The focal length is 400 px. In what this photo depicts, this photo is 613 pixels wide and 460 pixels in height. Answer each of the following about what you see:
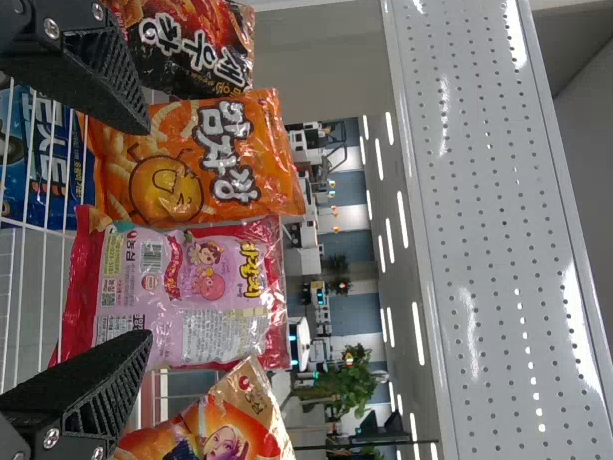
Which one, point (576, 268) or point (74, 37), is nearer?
point (74, 37)

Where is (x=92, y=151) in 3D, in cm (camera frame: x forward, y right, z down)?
(41.2, -22.5, -8.3)

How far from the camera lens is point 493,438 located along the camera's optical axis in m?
0.404

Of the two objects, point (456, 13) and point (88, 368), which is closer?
point (88, 368)

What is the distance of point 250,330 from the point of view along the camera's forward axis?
0.416 meters

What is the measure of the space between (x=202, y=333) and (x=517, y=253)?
1.158 ft

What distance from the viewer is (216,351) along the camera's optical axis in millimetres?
396

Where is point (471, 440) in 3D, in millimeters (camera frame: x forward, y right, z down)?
(406, 172, 220)

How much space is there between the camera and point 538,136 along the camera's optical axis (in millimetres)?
467

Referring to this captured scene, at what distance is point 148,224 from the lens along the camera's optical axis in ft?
1.385

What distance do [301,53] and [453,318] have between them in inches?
73.42

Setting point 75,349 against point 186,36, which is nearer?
point 75,349

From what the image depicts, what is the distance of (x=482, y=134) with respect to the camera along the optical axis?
0.474m

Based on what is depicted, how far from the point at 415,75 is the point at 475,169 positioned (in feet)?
0.466

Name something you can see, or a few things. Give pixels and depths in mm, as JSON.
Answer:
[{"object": "perforated panel", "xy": [503, 233], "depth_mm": 448}]

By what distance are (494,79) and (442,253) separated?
231 millimetres

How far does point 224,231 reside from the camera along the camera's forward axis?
0.444m

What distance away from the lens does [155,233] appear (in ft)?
1.251
